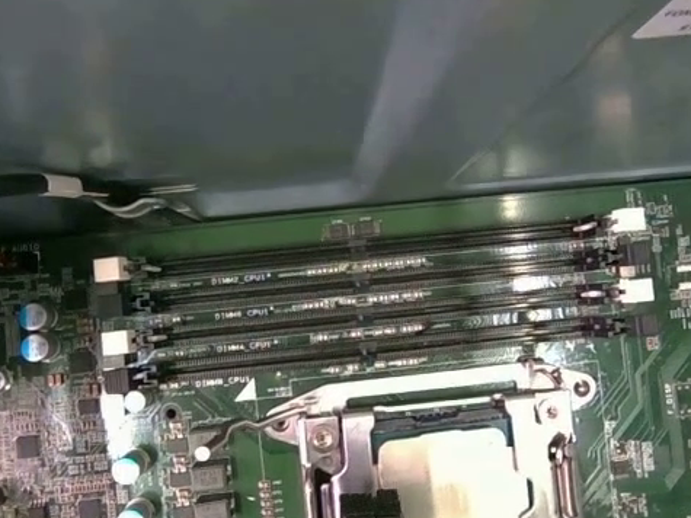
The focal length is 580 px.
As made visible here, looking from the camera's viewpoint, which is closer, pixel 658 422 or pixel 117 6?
pixel 117 6

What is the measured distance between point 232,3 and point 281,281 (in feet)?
0.367

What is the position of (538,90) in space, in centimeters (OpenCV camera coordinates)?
(3.3, -2.9, 10.1)

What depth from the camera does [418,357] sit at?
0.575ft

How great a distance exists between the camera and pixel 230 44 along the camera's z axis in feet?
0.258

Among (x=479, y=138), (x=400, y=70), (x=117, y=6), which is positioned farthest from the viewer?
(x=479, y=138)

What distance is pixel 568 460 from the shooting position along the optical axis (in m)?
0.171

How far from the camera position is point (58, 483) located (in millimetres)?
166

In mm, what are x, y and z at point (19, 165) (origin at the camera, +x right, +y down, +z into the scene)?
(-68, -19, 119)

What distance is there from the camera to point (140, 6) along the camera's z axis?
6.8 centimetres

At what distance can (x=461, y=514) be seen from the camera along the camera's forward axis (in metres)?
0.166

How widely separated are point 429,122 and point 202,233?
0.284 ft

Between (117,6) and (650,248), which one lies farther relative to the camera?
(650,248)

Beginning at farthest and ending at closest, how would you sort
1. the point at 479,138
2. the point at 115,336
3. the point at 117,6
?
the point at 115,336, the point at 479,138, the point at 117,6

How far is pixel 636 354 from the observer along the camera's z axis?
18.2 cm

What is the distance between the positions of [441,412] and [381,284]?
0.042m

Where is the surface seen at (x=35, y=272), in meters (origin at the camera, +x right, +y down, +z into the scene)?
(-0.093, 0.004, 0.171)

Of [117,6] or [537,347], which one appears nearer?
[117,6]

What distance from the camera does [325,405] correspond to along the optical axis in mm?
172

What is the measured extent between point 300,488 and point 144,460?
1.84 inches

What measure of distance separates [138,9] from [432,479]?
0.472ft

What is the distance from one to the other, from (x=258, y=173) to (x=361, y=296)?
51mm

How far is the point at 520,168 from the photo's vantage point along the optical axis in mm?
158
